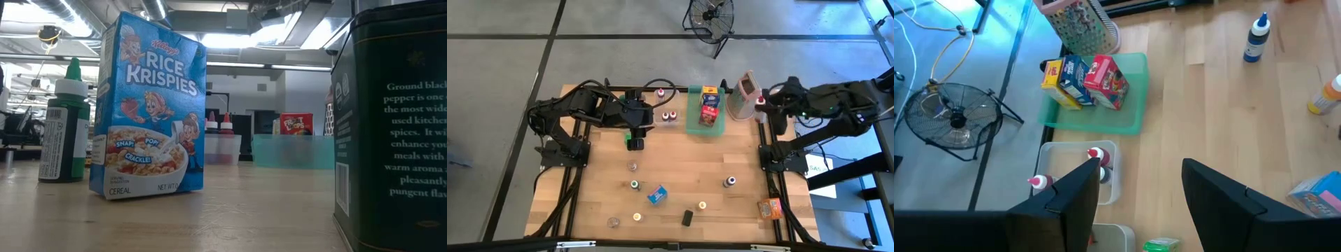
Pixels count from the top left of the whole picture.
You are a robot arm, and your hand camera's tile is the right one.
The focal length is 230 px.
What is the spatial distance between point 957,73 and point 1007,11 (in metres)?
0.853

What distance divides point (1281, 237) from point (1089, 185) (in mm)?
58

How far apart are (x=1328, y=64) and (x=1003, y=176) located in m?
1.854

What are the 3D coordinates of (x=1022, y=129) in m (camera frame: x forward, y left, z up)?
(1.780, 0.764, -0.012)

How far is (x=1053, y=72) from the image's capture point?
0.500 m

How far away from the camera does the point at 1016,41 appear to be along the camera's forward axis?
2.196 m

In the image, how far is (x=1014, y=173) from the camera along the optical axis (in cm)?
166.5

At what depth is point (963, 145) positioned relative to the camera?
1628 mm

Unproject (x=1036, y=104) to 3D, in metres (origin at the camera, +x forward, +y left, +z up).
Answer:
(1.819, 0.667, 0.190)

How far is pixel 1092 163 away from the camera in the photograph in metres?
0.098

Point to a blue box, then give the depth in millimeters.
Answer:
(1318, 197), 286 millimeters

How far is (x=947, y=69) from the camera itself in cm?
240.4

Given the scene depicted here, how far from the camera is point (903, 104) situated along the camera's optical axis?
8.072 feet

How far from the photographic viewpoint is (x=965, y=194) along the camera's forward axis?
176.1 cm

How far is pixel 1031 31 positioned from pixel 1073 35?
6.235 ft

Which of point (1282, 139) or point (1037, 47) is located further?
point (1037, 47)

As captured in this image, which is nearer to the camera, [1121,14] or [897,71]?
[1121,14]

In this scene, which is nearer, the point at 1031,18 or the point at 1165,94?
the point at 1165,94
